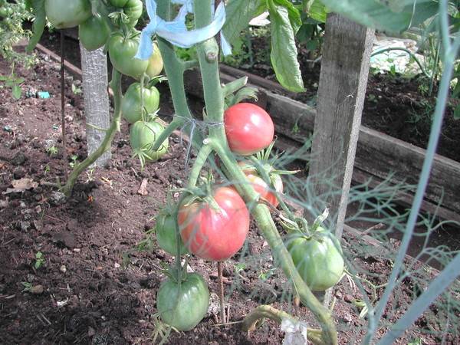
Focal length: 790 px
[request] How wide is the weathered wooden post @ (340,115), for grasping purposes?
[reply] roughly 6.7 centimeters
[request] Measure the width of the ripe red tomato @ (215,225) from the image.
[reply] roughly 8.4 centimeters
[request] How wide is the unripe green tomato @ (317,259), for grasping purposes?
[reply] roughly 7.4 centimeters
[request] Depth estimate for the ripe red tomato @ (215,225), please.
[reply] roughly 92.7 centimeters
